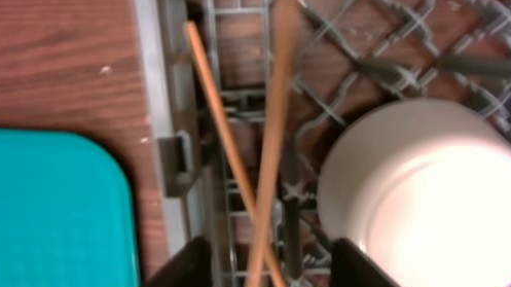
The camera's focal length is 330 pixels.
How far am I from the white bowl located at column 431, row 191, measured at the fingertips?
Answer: 97 millimeters
